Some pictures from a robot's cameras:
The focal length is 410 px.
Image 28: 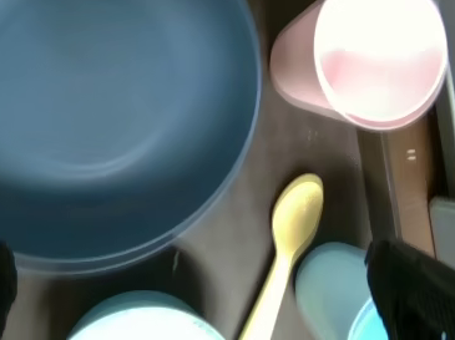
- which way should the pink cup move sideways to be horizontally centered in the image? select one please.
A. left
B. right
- A
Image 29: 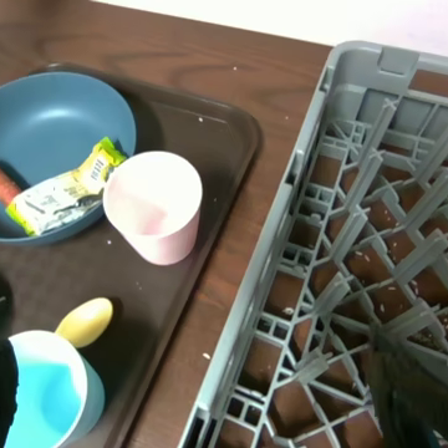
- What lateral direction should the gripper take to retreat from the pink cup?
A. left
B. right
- B
